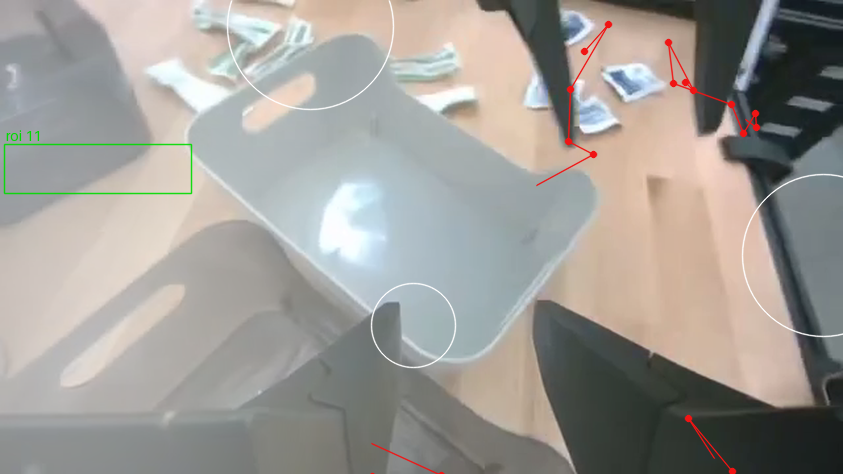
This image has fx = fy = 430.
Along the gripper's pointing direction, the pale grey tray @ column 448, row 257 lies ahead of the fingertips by 0.169m.
